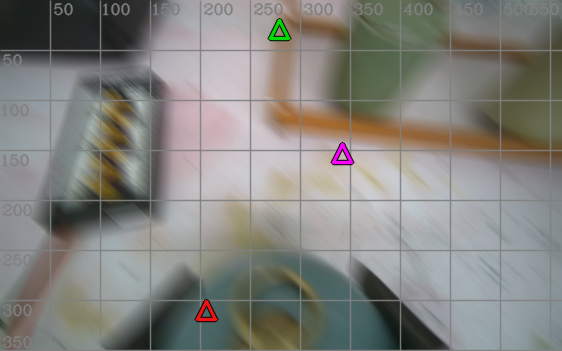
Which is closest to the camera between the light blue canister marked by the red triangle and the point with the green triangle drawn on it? The light blue canister marked by the red triangle
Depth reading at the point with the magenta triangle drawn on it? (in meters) 0.197 m
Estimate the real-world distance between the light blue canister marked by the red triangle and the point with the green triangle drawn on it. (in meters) 0.342 m
